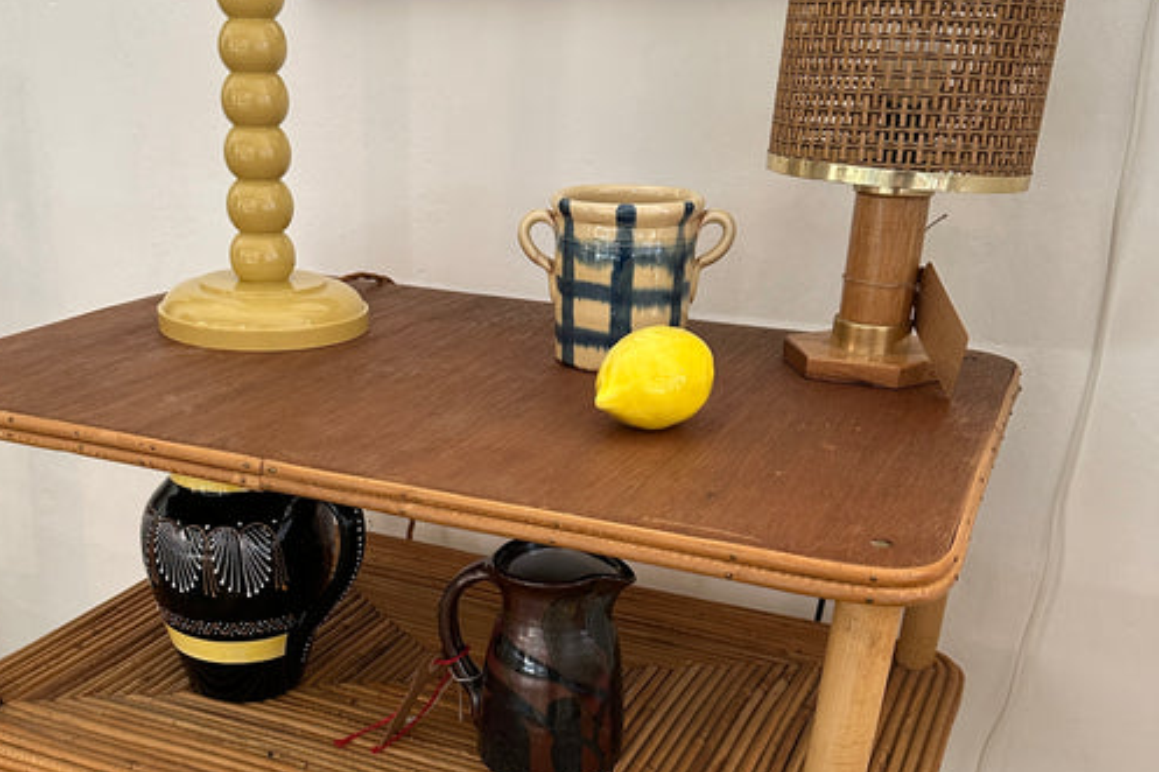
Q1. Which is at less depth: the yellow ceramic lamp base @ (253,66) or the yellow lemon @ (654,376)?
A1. The yellow lemon, by the look of it.

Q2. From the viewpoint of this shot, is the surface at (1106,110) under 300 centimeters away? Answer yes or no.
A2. yes

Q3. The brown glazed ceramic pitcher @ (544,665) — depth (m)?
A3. The depth is 1.030 meters.

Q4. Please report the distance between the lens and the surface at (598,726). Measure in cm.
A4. The surface at (598,726) sits about 105.6 centimeters away.

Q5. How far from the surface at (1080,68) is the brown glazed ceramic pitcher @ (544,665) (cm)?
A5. Estimated: 57.1 centimeters.

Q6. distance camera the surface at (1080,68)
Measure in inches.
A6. I'd estimate 46.0 inches.

